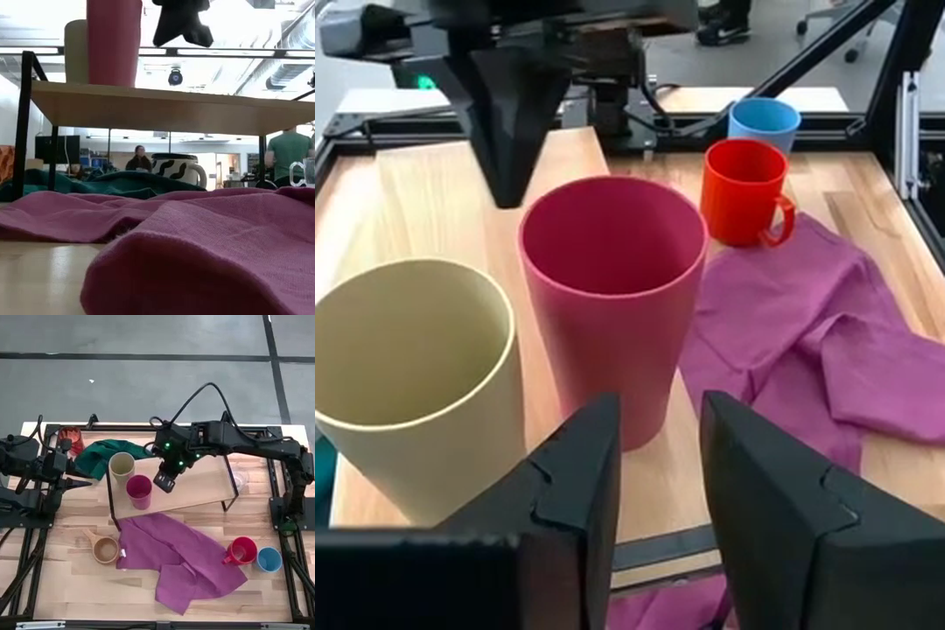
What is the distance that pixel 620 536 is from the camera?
266 mm

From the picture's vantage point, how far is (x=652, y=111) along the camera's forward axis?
76.3cm

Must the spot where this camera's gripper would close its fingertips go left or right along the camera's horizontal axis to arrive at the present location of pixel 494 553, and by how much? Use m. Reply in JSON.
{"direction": "left", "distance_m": 0.016}

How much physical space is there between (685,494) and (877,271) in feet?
1.397

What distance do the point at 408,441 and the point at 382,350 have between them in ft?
0.210

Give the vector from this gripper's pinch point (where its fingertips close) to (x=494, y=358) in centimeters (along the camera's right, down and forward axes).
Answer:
(-6.4, -0.2, 12.6)

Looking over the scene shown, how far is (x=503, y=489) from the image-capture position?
6.7cm

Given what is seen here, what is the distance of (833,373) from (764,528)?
454 mm

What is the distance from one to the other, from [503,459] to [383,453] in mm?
48

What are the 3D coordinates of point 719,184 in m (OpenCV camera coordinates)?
(0.092, -0.133, 0.582)

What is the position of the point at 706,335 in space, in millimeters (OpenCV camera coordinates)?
(73, 19, 547)

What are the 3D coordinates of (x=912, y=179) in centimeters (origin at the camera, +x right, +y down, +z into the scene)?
(35.4, -17.0, 71.5)

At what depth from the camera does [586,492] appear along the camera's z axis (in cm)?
6.6

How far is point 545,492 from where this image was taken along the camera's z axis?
0.217 feet

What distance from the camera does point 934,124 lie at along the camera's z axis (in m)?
0.793

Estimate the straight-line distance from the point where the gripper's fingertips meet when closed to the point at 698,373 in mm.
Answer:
410

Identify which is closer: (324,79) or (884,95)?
(884,95)

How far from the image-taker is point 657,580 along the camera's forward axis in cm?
25.5

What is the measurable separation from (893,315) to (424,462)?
0.508 metres

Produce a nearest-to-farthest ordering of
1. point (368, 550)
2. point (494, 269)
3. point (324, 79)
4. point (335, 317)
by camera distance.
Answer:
point (368, 550)
point (335, 317)
point (494, 269)
point (324, 79)

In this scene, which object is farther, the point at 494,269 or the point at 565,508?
the point at 494,269

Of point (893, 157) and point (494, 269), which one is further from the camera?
point (893, 157)

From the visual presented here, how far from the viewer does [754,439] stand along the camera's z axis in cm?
8.1

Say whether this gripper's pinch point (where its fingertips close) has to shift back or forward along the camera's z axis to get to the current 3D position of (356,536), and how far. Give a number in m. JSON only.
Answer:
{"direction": "back", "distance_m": 0.075}

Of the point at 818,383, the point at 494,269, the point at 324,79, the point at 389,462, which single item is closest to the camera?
the point at 389,462

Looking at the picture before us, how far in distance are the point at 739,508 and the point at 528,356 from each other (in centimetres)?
27.4

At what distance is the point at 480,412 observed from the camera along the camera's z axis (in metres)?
0.186
